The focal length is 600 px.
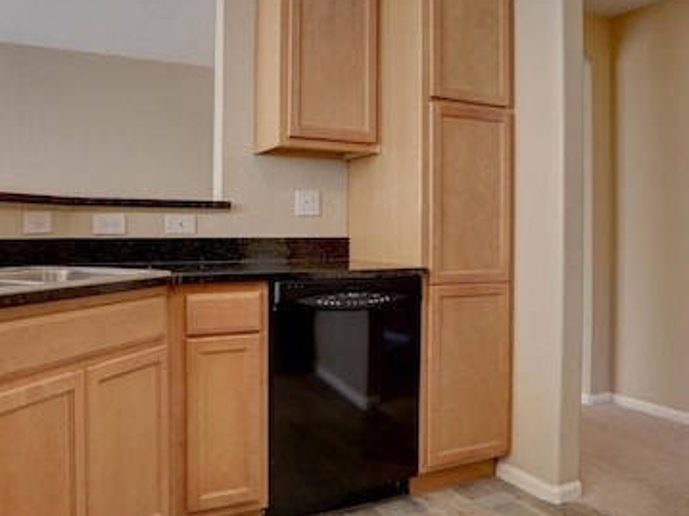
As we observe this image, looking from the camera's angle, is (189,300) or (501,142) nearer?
(189,300)

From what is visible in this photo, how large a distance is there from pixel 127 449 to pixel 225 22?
5.69ft

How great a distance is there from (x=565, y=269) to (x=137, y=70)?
4.36 metres

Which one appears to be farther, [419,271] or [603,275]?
[603,275]

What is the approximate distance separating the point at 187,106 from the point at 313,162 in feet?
10.6

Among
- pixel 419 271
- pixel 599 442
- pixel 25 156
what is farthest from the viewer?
pixel 25 156

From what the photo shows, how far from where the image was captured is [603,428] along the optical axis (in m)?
3.21

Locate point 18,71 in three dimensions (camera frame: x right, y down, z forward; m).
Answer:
(-2.63, -1.50, 4.78)

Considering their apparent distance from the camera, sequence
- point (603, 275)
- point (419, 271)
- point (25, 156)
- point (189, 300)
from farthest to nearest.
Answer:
1. point (25, 156)
2. point (603, 275)
3. point (419, 271)
4. point (189, 300)

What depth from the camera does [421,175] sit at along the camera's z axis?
2275mm

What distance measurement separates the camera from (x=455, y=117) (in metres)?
2.32

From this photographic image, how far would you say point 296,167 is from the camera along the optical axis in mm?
2643

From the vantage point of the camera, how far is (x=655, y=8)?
3.48 m

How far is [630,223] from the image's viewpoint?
3.62 meters

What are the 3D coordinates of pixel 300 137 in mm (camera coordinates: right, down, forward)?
(-175, -476, 2349)

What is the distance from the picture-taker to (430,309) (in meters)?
2.29

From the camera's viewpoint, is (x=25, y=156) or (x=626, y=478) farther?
(x=25, y=156)

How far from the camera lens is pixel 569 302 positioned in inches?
89.6

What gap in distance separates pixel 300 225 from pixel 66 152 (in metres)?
3.22

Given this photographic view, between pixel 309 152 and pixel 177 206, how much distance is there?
597mm

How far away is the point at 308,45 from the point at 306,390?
134 cm

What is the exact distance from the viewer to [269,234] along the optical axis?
260cm

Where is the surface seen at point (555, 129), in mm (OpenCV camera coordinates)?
(797, -488, 2279)
